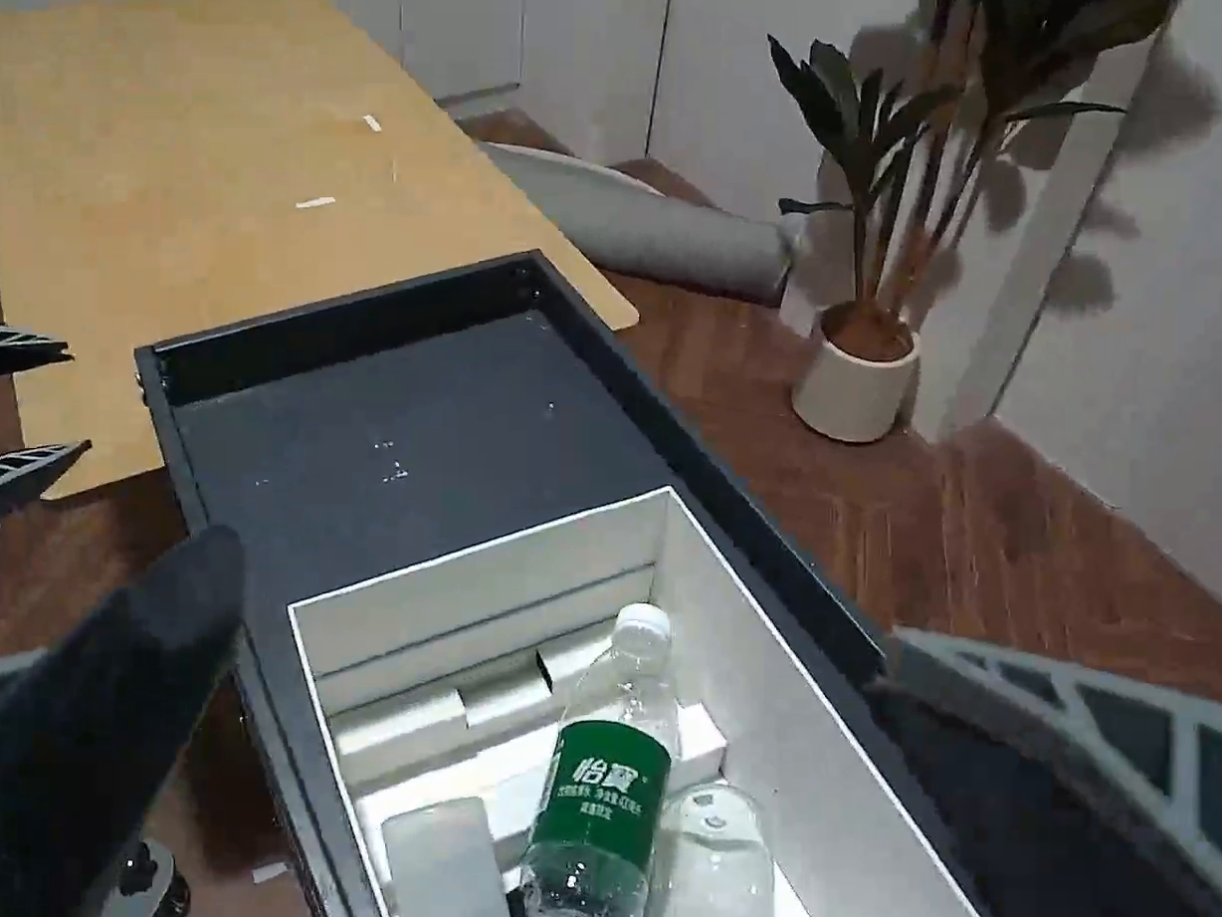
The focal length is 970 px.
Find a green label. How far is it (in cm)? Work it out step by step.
Position in the image: (605, 779)
Endpoints: (591, 846), (620, 723)
Size in pixels = √((620 − 591)² + (846 − 723)²) = 126 px
True size ≈ 6.1 cm
Distance = focal length × true size / size in pixels = 970 × 6.1 / 126 = 47.0 cm
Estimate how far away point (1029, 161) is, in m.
1.66
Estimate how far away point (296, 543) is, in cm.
67.4
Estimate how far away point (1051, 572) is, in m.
1.77
